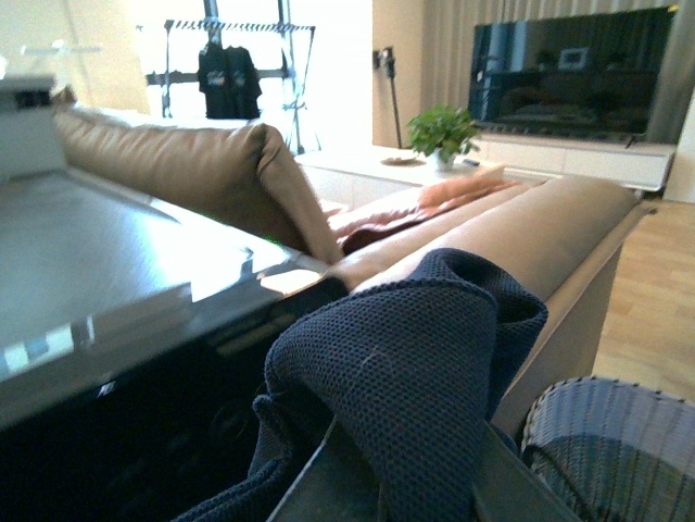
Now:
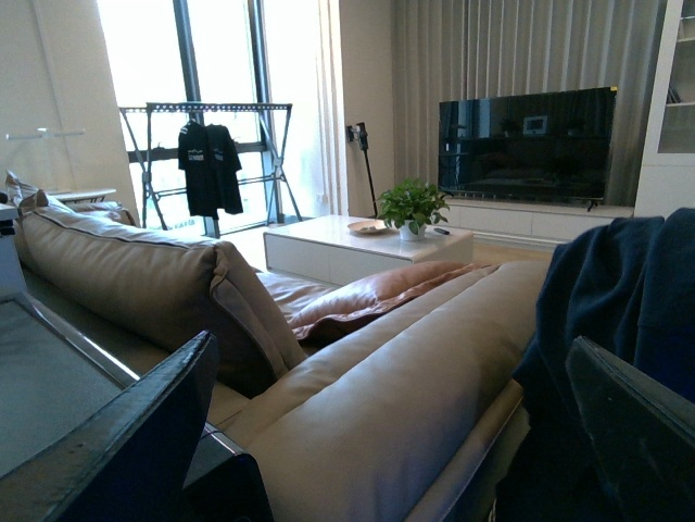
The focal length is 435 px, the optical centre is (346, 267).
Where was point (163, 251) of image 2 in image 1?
[205, 135]
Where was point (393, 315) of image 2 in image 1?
[438, 220]
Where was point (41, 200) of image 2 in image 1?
[69, 97]
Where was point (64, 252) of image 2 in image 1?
[98, 146]
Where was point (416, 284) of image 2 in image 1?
[458, 196]
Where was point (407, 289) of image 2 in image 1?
[449, 200]
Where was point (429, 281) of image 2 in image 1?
[471, 193]
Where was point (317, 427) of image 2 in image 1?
hidden
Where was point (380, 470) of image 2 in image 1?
hidden
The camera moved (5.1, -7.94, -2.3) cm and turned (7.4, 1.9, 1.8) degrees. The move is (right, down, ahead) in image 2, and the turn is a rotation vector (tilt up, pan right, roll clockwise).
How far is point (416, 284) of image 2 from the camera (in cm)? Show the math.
In image 1: (458, 196)
Lens distortion: small
Corrected for the turn = (458, 196) rotated by (-7.4, -1.9, -1.8) degrees = (440, 250)
Shift in y = 250 - 284 = -34 px
Pixels from centre = 250 - 267 = -17 px
Depth = (focal length * move down - pixels from centre * move ahead) / shift = (435 * (-7.94) - (-17) * (-2.3)) / (-34) = (-3453.9 - 39.1) / (-34) = -3493 / (-34) = 102.7 cm
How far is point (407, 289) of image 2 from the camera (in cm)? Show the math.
In image 1: (449, 200)
Lens distortion: small
Corrected for the turn = (449, 200) rotated by (-7.4, -1.9, -1.8) degrees = (432, 254)
Shift in y = 254 - 289 = -35 px
Pixels from centre = 254 - 267 = -13 px
Depth = (focal length * move down - pixels from centre * move ahead) / shift = (435 * (-7.94) - (-13) * (-2.3)) / (-35) = (-3453.9 - 29.9) / (-35) = -3483.8 / (-35) = 99.5 cm
